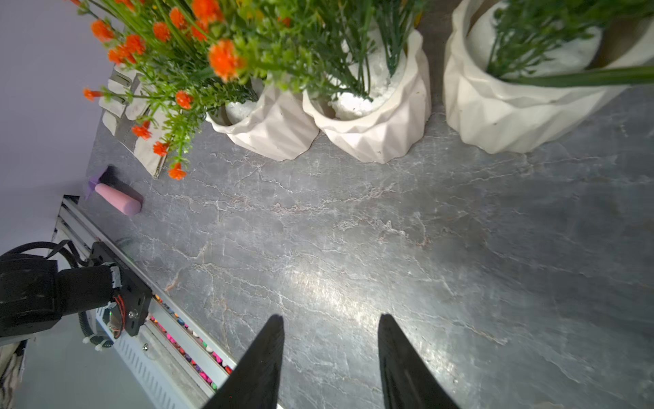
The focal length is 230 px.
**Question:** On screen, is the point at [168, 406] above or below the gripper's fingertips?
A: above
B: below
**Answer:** B

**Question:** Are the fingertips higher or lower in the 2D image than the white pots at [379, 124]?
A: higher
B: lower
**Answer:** B

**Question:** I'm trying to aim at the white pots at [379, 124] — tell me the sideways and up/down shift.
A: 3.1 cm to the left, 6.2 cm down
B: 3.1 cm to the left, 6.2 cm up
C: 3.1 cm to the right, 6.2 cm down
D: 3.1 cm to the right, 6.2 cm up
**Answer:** D

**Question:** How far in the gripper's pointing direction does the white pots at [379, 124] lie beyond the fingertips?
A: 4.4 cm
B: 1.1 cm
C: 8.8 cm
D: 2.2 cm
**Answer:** C

